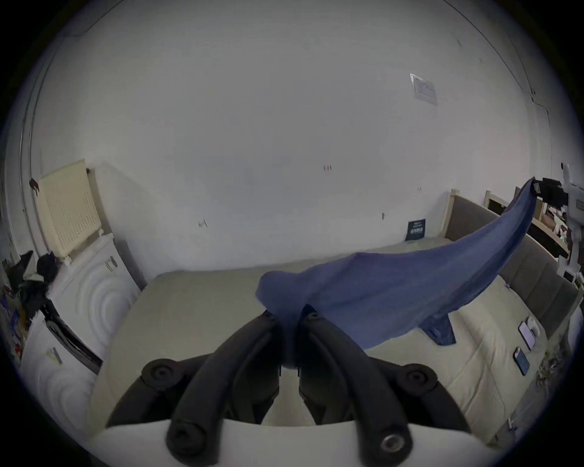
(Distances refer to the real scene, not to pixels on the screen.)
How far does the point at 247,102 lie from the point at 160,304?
1.000 meters

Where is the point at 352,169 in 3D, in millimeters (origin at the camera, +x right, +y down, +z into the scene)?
(291, -313, 760)

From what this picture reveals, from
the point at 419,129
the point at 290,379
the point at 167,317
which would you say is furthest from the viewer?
the point at 419,129

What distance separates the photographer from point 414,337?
420mm

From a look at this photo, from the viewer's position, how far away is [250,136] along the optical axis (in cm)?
65.0

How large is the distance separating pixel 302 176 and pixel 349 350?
75.8cm

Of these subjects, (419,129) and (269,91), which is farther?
(419,129)

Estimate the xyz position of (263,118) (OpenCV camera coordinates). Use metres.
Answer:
(-0.124, -0.492, 0.620)

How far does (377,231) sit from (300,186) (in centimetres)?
52.7

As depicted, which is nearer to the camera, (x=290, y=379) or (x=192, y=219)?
(x=290, y=379)

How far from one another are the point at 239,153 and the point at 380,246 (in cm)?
92.6

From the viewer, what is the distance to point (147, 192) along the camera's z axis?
67.8 centimetres

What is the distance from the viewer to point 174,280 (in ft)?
2.607

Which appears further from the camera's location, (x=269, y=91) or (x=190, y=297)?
(x=190, y=297)

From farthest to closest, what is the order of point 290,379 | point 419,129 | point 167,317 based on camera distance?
1. point 419,129
2. point 167,317
3. point 290,379

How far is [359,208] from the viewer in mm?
853

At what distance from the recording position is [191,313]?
0.602m

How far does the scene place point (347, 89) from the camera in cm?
58.5

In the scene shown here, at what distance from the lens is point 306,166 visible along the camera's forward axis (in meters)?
0.736

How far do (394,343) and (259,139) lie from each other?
0.929 meters

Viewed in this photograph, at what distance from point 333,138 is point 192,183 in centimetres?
67.8

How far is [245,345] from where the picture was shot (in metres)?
0.067

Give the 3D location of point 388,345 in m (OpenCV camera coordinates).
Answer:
(0.312, 0.360, 0.425)
